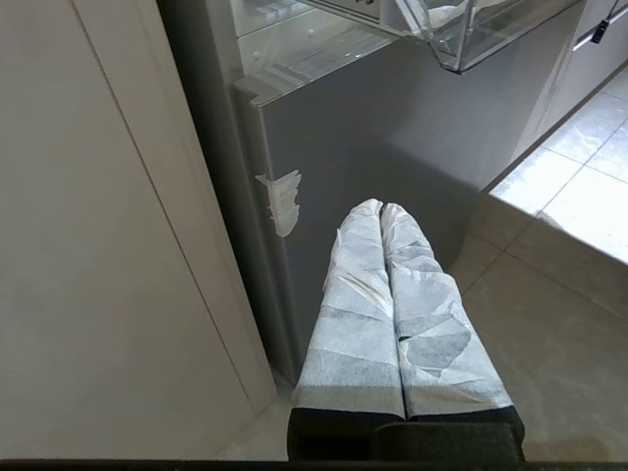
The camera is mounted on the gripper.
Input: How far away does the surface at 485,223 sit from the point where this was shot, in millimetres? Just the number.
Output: 1322
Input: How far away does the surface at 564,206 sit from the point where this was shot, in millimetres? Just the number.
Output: 1349
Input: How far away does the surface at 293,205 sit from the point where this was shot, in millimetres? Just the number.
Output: 521
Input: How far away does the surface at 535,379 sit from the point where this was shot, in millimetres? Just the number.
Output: 983
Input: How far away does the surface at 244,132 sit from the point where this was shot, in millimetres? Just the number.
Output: 451
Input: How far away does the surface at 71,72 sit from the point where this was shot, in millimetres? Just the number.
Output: 345
